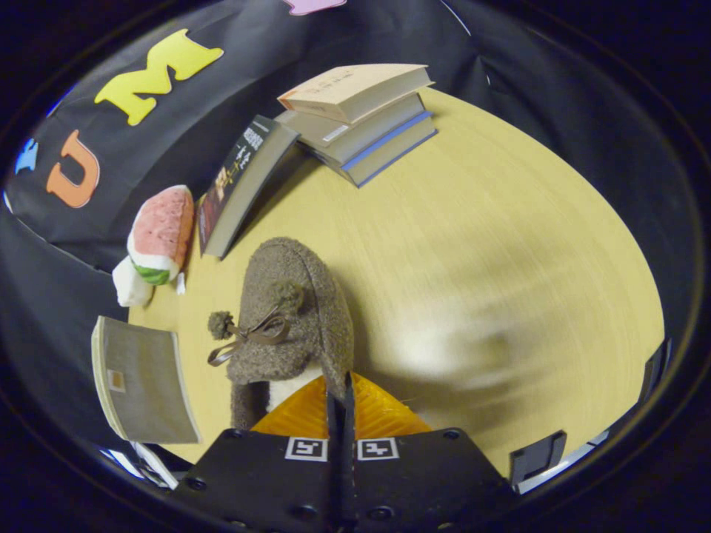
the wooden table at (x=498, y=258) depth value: 0.19 m
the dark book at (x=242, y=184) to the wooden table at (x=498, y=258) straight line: 0.34 m
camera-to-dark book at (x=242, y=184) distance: 0.30 m
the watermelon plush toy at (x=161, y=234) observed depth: 0.38 m
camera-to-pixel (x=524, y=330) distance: 0.16 m
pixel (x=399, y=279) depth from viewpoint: 0.23 m
